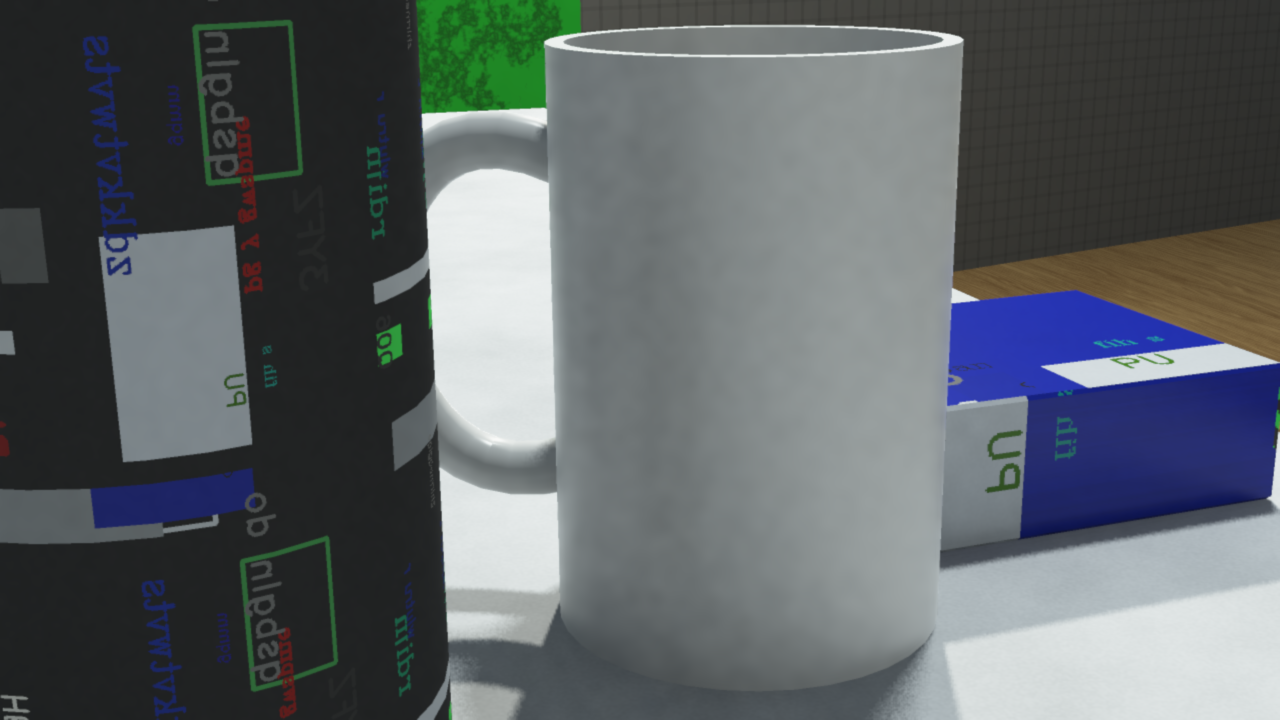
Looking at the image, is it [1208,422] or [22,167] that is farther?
[1208,422]

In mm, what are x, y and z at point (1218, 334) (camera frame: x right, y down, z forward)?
(1426, -63, 3802)

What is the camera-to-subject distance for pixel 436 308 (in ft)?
1.612

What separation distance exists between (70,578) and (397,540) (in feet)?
0.116

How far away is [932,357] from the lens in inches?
9.68

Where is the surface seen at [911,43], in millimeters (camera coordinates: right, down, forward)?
(46, -54, 263)

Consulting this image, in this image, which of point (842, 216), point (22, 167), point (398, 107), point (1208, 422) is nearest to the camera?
point (22, 167)

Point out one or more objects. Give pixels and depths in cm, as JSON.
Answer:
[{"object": "mug", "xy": [737, 342], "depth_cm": 23.0}]

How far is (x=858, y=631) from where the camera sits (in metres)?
0.247

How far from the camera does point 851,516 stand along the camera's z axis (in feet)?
0.790

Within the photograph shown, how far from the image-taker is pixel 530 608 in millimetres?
276

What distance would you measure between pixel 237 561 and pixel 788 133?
10.4cm

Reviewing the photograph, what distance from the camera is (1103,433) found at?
0.995ft

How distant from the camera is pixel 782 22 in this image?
399.1cm

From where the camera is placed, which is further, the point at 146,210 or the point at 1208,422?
the point at 1208,422

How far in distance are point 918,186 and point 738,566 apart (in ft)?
0.212

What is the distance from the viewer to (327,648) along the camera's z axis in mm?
165

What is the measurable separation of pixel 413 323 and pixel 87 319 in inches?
1.48
